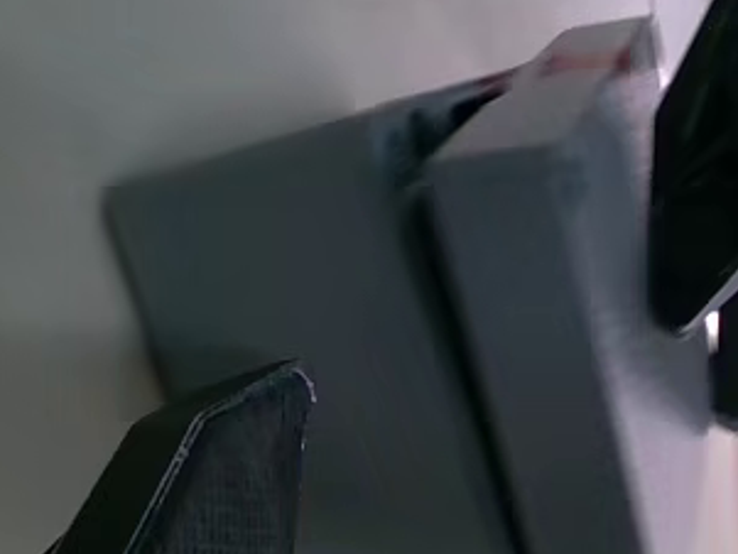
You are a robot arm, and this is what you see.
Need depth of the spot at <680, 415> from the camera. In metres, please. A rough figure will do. ~0.13m
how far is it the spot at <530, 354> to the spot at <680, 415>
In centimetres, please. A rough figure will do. ~4cm
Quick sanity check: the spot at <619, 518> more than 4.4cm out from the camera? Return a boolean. true
